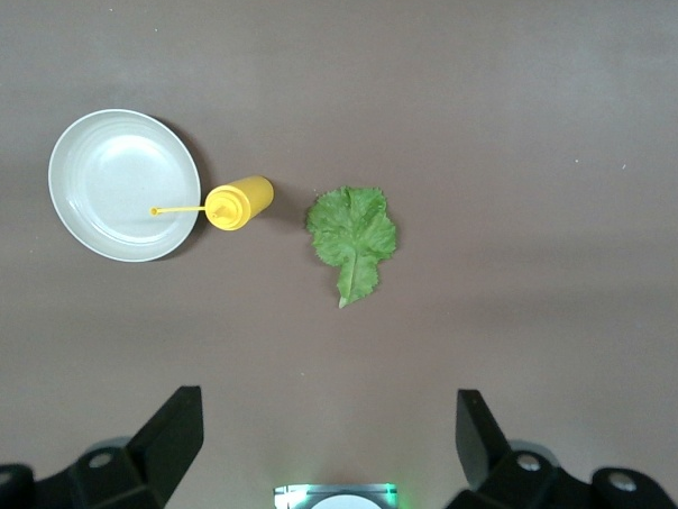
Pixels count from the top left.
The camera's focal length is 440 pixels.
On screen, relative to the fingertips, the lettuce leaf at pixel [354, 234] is higher.
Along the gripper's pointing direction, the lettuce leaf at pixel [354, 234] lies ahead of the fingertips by 42.3 centimeters.
